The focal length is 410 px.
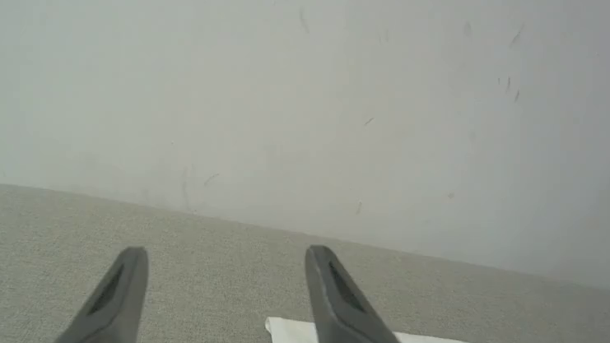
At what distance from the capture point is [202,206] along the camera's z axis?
614 mm

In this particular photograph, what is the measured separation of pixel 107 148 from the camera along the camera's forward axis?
0.569 meters

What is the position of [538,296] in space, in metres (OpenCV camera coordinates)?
(0.252, 0.138, 0.473)

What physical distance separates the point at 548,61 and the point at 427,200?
236mm

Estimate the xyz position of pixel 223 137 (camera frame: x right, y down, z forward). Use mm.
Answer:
(-118, -48, 579)

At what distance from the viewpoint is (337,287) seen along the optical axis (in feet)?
0.299

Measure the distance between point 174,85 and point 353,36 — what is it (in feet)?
0.800

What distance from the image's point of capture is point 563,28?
1.860 ft

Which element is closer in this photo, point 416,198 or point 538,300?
point 538,300

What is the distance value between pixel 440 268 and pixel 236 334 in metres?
0.277

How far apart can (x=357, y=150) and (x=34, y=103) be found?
468 mm

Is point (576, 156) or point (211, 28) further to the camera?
point (576, 156)

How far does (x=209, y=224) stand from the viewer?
0.447 metres

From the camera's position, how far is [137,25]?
20.19 inches

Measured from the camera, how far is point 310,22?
1.752 feet

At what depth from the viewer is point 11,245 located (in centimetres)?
32.0

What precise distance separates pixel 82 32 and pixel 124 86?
86mm

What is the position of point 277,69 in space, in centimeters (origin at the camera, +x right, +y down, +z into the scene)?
(-3.9, -13.4, 55.1)

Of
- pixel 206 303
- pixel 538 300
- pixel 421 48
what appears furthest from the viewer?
pixel 421 48

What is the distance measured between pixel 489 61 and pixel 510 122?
9.5cm

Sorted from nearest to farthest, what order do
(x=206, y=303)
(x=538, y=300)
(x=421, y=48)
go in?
(x=206, y=303)
(x=538, y=300)
(x=421, y=48)

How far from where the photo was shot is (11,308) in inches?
9.88

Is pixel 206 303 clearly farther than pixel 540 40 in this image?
No
